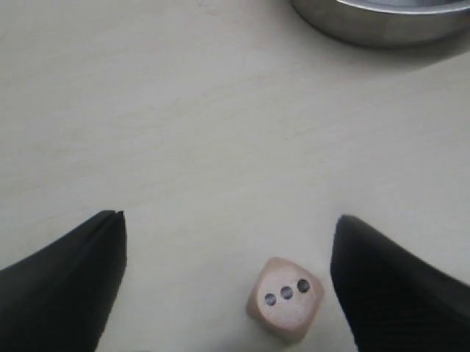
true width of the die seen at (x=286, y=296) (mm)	30
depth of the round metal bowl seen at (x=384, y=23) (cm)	22
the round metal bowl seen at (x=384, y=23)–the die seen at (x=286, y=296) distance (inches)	7
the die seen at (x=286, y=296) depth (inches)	7
